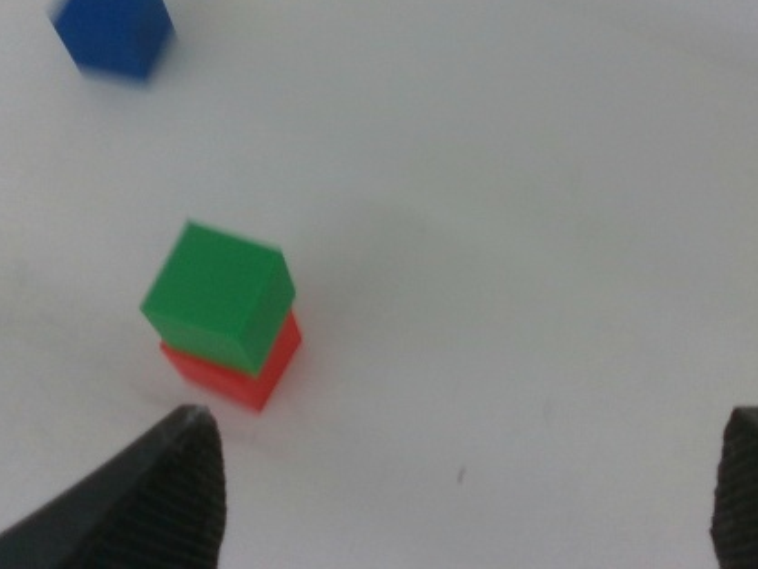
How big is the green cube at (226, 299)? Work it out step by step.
Physical size: about 6.4 cm
Endpoints: (158, 275), (283, 319)
Size in the image = sqrt((283 - 158)^2 + (319 - 275)^2) = 133 px
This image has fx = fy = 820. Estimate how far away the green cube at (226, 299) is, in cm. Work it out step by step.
Distance from the camera = focal length * physical size / size in the image = 820 * 6.4 / 133 = 39.5 cm
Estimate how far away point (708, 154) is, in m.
0.549
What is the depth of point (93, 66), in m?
0.555
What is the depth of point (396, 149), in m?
0.541
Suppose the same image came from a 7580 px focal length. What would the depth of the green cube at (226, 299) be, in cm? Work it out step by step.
Distance from the camera = focal length * physical size / size in the image = 7580 * 6.4 / 133 = 364.8 cm
